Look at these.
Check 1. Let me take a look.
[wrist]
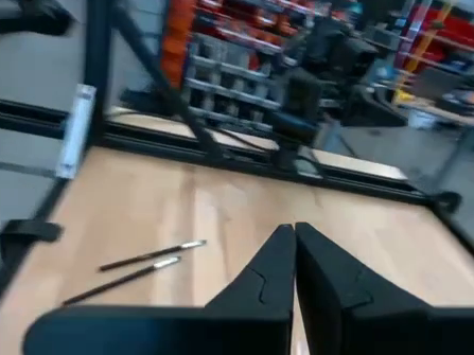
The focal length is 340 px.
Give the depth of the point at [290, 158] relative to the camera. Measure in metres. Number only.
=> 0.689
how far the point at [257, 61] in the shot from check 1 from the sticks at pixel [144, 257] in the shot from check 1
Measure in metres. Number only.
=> 1.957
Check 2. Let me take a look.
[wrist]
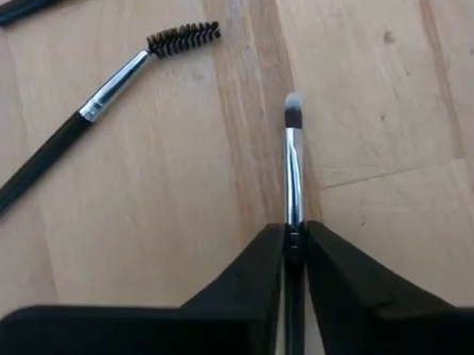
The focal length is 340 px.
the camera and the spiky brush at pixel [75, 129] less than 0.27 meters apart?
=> yes
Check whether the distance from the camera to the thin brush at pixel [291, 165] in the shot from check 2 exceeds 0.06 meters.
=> yes
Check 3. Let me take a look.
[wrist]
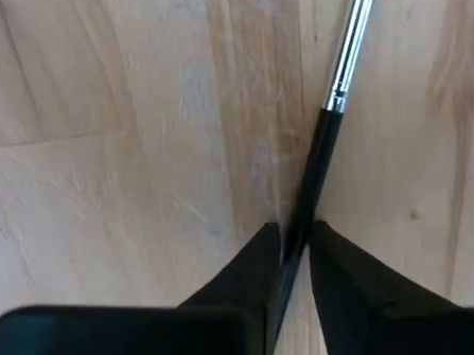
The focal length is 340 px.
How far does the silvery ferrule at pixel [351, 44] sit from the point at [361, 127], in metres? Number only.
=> 0.022
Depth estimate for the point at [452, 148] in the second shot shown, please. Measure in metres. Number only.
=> 0.101
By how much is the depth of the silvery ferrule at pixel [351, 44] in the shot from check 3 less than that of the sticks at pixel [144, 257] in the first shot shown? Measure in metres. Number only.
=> 0.352
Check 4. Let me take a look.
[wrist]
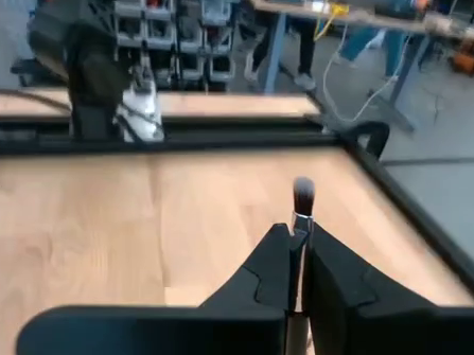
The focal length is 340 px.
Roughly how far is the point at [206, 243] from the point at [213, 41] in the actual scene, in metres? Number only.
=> 1.632
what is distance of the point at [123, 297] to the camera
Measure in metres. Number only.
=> 0.291
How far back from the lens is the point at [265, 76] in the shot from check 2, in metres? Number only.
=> 0.109
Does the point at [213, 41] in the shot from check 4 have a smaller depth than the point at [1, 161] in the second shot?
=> no
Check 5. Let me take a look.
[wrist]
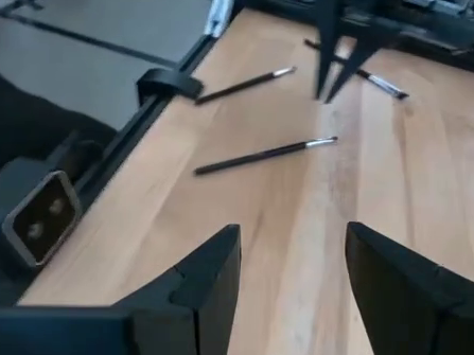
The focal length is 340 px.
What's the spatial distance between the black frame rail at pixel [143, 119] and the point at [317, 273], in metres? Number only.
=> 0.200
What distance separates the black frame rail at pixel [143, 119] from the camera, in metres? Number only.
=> 0.317
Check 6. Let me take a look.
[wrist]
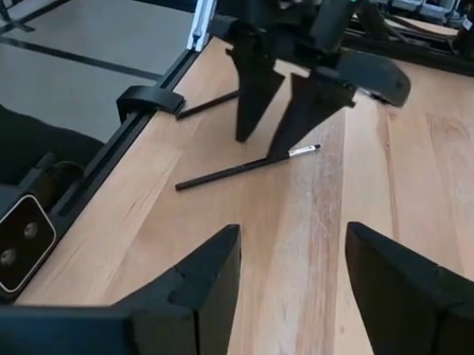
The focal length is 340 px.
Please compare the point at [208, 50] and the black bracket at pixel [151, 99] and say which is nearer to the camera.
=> black bracket at pixel [151, 99]
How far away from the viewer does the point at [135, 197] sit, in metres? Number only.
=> 0.268
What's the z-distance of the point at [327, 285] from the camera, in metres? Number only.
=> 0.229
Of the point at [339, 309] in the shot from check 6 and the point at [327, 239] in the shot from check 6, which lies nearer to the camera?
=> point at [339, 309] in the shot from check 6
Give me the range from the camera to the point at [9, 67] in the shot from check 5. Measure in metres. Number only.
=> 1.755
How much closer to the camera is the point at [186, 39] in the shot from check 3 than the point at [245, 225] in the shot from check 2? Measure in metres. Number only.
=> 0.023
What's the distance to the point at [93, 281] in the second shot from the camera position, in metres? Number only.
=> 0.118
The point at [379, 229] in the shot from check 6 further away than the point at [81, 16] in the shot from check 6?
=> no
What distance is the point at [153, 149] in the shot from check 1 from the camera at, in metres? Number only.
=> 0.654
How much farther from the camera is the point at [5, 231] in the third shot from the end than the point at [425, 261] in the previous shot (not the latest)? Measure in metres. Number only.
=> 0.252
